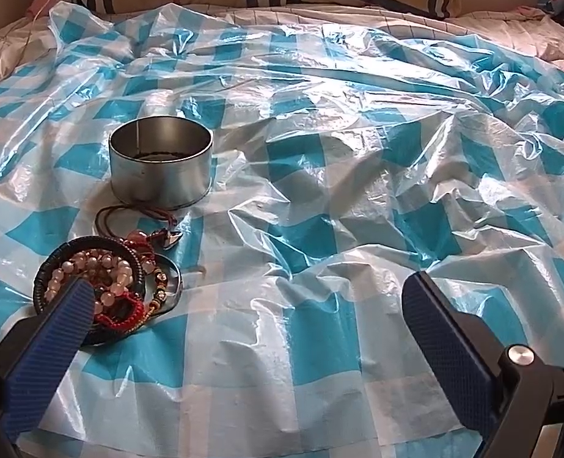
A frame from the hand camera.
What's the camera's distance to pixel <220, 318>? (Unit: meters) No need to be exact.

Roughly 0.21 m.

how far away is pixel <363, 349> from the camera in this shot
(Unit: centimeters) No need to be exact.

Estimated at 20 cm.

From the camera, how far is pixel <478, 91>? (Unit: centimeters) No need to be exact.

Roughly 53 cm.

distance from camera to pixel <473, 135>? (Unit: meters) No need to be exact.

About 0.39 m.

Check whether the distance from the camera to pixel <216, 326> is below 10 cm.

no

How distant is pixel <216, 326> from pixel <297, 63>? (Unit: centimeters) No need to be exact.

That's roughly 52 cm.

